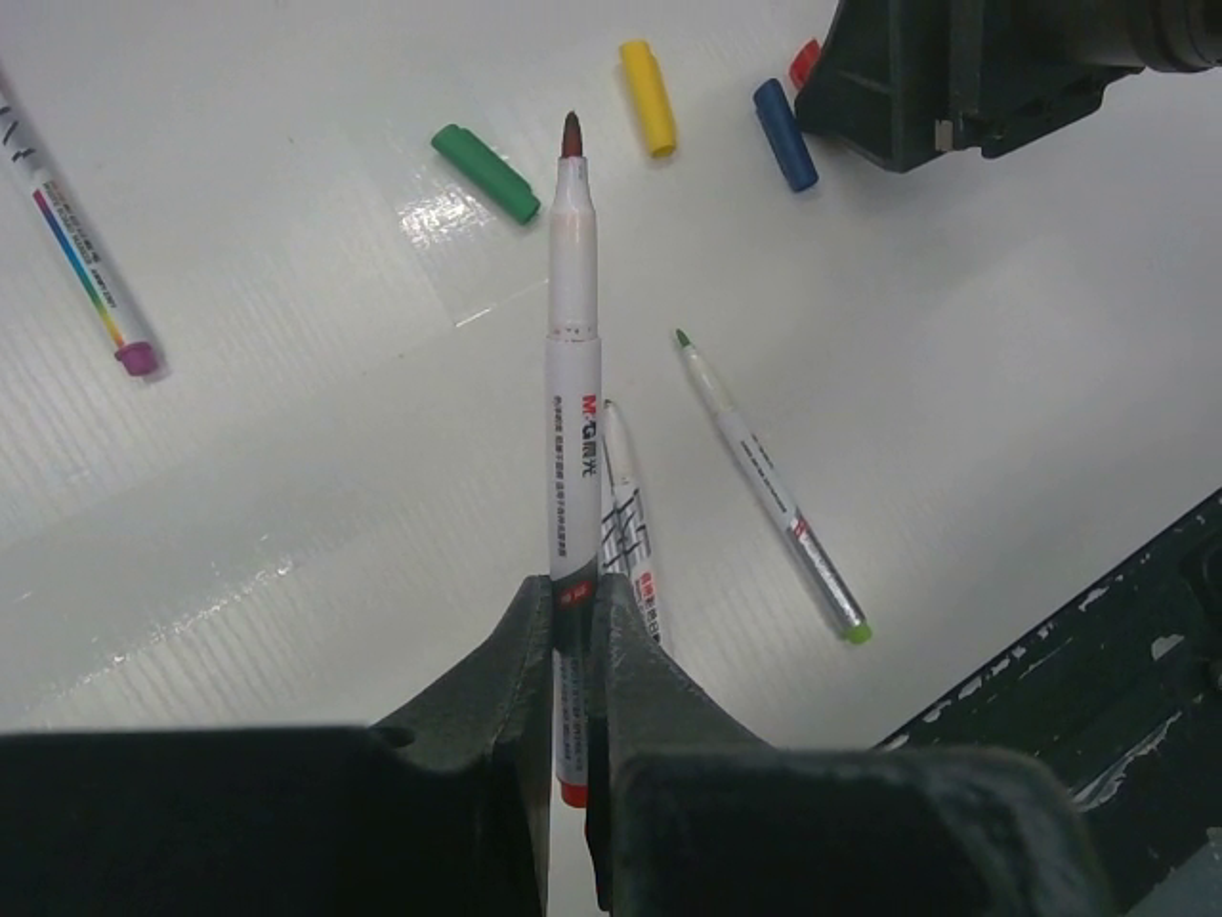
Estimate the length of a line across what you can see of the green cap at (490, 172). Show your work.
Physical size ≈ 4.3 cm
Edge pixels: (441, 130), (536, 213)
Size in pixels = √((536 − 441)² + (213 − 130)²) = 126 px
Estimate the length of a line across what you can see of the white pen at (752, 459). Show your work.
Physical size ≈ 13.5 cm
Edge pixels: (676, 333), (863, 643)
Size in pixels = √((863 − 676)² + (643 − 333)²) = 362 px
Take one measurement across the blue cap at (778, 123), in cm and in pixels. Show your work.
Physical size ≈ 4.2 cm
Edge pixels: (763, 84), (804, 187)
Size in pixels = √((804 − 763)² + (187 − 84)²) = 111 px
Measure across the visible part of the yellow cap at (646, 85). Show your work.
Physical size ≈ 4.4 cm
Edge pixels: (633, 40), (667, 156)
Size in pixels = √((667 − 633)² + (156 − 40)²) = 121 px
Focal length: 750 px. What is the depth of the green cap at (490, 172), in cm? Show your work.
Depth = focal length × physical size ÷ size in pixels = 750 × 4.3 ÷ 126 = 25.6 cm
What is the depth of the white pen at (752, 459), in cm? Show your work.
Depth = focal length × physical size ÷ size in pixels = 750 × 13.5 ÷ 362 = 28.0 cm
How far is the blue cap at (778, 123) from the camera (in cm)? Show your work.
Depth = focal length × physical size ÷ size in pixels = 750 × 4.2 ÷ 111 = 28.4 cm
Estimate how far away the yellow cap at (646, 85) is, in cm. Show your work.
Depth = focal length × physical size ÷ size in pixels = 750 × 4.4 ÷ 121 = 27.3 cm
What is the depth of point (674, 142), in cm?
27.7
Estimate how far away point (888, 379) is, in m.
0.296
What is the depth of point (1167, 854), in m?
0.300
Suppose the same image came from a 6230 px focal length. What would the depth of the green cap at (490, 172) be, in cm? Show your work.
Depth = focal length × physical size ÷ size in pixels = 6230 × 4.3 ÷ 126 = 212.6 cm
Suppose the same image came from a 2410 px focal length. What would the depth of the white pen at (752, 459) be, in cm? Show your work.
Depth = focal length × physical size ÷ size in pixels = 2410 × 13.5 ÷ 362 = 89.9 cm
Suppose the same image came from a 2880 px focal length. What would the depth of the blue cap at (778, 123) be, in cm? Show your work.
Depth = focal length × physical size ÷ size in pixels = 2880 × 4.2 ÷ 111 = 109.0 cm
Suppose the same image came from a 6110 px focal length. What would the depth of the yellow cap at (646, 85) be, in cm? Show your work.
Depth = focal length × physical size ÷ size in pixels = 6110 × 4.4 ÷ 121 = 222.2 cm
